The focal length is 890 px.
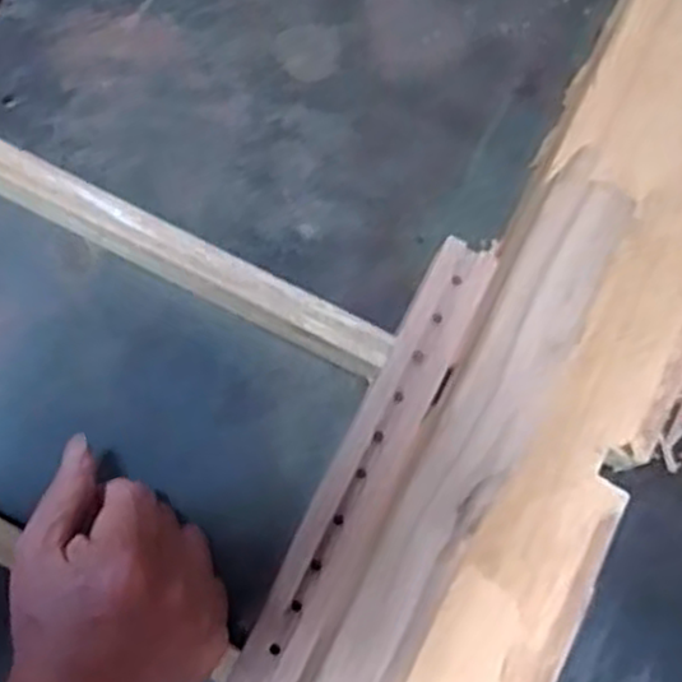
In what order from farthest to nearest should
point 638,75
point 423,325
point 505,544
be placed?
point 638,75 > point 423,325 > point 505,544

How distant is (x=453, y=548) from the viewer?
1.372 ft

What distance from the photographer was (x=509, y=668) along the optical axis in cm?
41.9

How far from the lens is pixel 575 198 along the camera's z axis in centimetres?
46.3

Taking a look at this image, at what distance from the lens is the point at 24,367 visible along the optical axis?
46.5 cm

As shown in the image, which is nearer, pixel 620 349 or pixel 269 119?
pixel 620 349

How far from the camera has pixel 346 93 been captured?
55.3 cm

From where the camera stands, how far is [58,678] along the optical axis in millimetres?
350

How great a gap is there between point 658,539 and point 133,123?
37.2cm

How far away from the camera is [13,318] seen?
0.469 meters

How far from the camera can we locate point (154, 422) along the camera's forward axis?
1.562 feet

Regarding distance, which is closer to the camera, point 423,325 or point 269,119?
point 423,325

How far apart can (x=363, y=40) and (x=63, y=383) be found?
0.907 ft

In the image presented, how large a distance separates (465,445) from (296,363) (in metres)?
0.117

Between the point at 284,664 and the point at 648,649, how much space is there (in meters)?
0.193

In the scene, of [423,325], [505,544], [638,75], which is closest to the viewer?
[505,544]

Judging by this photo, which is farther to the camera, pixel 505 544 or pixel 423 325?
pixel 423 325

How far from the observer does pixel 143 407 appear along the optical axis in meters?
0.477

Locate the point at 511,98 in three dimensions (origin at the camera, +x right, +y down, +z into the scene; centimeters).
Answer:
(9.7, -14.2, 57.1)

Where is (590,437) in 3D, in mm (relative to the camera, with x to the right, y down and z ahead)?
(119, 49, 458)

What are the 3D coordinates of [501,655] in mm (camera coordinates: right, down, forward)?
(73, 147, 421)

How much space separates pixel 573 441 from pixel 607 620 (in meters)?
0.103

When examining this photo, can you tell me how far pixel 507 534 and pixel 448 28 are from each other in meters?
0.313
